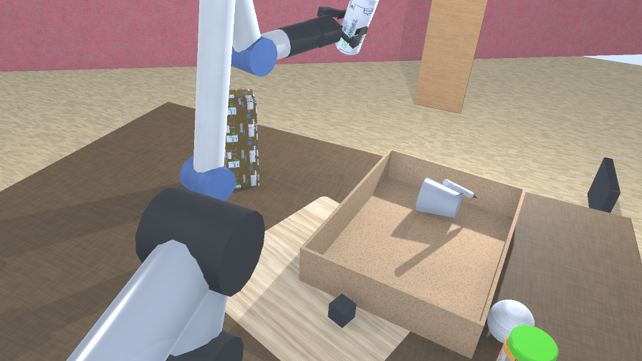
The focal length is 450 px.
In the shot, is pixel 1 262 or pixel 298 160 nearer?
pixel 1 262

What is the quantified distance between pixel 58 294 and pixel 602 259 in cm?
97.8

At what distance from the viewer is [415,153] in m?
2.626

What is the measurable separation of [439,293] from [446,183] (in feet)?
0.702

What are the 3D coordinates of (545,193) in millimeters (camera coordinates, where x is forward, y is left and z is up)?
(2339, -1172, -69)

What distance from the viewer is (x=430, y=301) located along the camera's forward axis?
65.7 cm

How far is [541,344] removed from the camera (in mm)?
550

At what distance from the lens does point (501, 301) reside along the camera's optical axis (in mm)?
686

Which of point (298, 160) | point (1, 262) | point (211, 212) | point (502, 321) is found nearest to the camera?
point (211, 212)

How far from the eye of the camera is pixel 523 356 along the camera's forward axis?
537 millimetres

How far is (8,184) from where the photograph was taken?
2180 millimetres

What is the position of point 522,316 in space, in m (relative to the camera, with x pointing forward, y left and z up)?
(0.656, -0.295, -0.200)

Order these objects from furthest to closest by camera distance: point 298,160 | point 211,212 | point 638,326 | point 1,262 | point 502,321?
point 298,160
point 1,262
point 638,326
point 502,321
point 211,212

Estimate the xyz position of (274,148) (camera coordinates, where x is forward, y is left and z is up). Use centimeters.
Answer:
(115.9, 12.0, 8.2)

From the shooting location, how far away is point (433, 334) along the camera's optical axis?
0.680 metres

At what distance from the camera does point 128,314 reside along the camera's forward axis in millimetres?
392

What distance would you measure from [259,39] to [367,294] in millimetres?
446

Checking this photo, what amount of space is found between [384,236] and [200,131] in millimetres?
409

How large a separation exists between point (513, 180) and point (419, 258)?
71.50 inches

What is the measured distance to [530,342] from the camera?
552 mm

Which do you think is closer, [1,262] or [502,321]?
[502,321]

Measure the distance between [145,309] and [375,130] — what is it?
2537 millimetres
